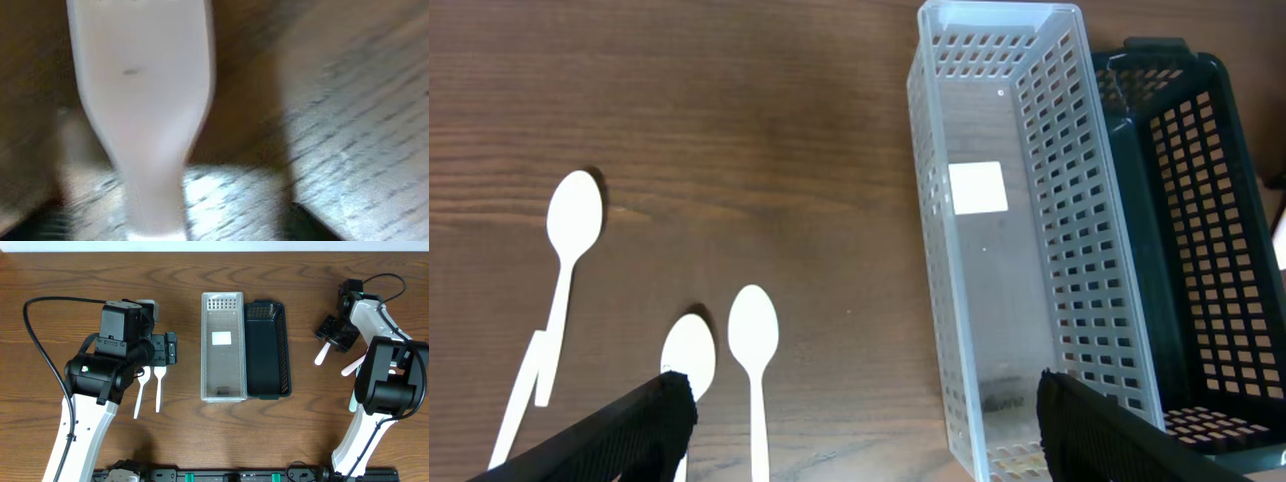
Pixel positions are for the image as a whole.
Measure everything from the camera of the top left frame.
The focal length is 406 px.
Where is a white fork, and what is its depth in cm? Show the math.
Location: (134, 49)
Endpoints: (78, 91), (215, 77)
Apparent size = sqrt((215 - 78)^2 + (91 - 77)^2) = 138 px
Real size: about 2.8 cm
Depth = focal length * real size / apparent size = 406 * 2.8 / 138 = 8.2 cm
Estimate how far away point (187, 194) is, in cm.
9.4
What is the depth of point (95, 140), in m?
0.089
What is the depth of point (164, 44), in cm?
7.8
